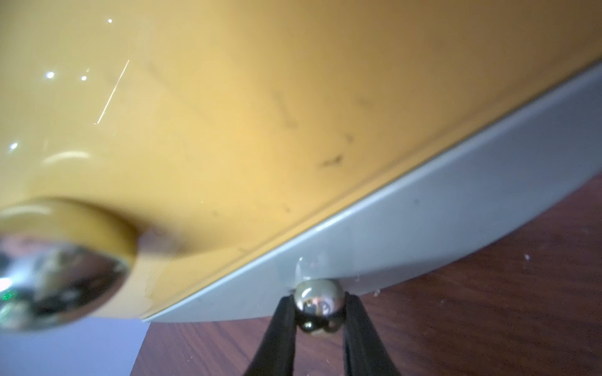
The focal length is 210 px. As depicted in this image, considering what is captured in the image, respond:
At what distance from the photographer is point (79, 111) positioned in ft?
0.132

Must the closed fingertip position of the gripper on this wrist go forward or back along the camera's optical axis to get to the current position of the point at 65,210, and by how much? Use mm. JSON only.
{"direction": "back", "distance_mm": 47}

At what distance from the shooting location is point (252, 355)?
0.603 feet

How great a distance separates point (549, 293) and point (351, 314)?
8.1 centimetres

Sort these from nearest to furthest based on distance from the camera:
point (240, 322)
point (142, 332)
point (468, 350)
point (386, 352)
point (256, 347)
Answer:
point (386, 352)
point (468, 350)
point (256, 347)
point (240, 322)
point (142, 332)

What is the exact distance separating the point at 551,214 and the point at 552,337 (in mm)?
46

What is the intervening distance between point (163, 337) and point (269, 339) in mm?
386

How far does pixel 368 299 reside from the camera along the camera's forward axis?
133mm

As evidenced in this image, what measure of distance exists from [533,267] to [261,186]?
119 mm

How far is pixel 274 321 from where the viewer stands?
0.246 feet

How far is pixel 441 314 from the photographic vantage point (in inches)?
4.15

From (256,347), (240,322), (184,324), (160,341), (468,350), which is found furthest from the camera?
(160,341)

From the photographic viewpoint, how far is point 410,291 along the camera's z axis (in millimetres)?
118

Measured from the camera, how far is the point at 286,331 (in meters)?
0.070

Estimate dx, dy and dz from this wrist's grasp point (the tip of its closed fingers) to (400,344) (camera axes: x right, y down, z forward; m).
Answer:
(0.048, 0.027, 0.017)

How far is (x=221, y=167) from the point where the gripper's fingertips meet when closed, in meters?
0.077

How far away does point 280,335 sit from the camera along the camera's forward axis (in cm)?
6.8

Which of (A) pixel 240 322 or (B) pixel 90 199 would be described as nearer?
(B) pixel 90 199

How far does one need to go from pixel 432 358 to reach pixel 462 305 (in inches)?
1.11

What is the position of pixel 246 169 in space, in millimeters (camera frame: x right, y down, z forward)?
(-14, -4, 46)

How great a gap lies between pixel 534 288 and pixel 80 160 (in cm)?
15.4

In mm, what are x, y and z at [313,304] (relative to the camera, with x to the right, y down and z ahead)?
(2, 41, 80)

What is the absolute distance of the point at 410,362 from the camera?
107mm

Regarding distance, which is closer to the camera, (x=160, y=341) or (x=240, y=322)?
(x=240, y=322)

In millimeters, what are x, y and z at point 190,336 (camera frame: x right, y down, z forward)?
(-153, 178, 272)

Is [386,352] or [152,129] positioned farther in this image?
[386,352]

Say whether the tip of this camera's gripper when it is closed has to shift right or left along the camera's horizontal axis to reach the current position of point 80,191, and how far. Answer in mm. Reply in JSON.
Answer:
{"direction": "left", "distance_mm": 52}
